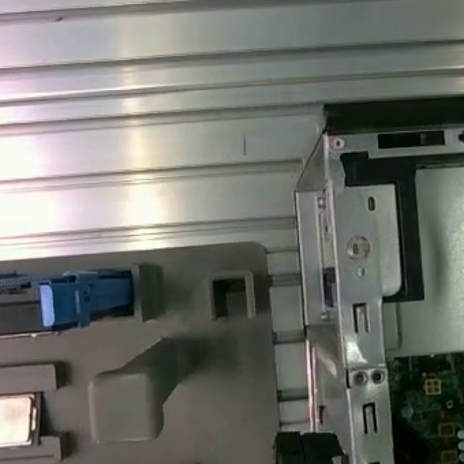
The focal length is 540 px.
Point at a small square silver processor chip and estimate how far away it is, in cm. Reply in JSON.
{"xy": [12, 414], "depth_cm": 35.5}
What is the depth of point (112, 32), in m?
0.39
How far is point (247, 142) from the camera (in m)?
0.38
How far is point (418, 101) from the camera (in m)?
0.21
